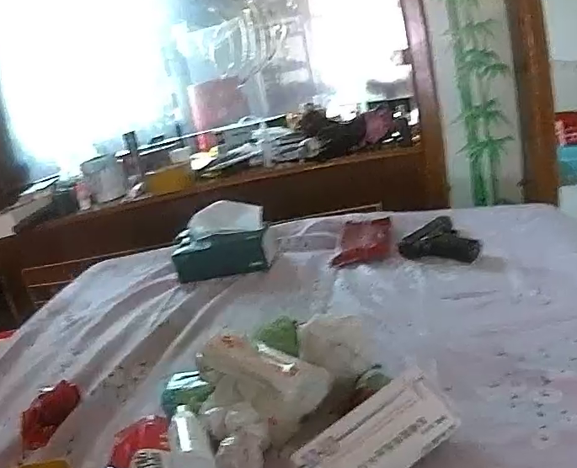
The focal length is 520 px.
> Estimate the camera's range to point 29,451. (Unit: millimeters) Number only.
435
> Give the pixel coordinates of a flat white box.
373,443
